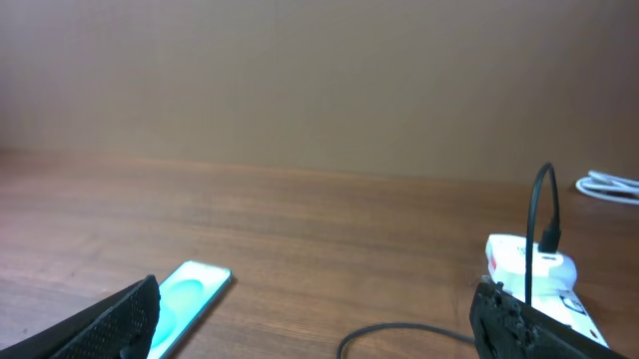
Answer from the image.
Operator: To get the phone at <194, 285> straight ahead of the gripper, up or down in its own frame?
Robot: Move down.
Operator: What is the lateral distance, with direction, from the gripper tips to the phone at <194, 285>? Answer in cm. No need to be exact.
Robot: Probably 14 centimetres left.
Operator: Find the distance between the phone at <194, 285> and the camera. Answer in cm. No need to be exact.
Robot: About 36 centimetres.
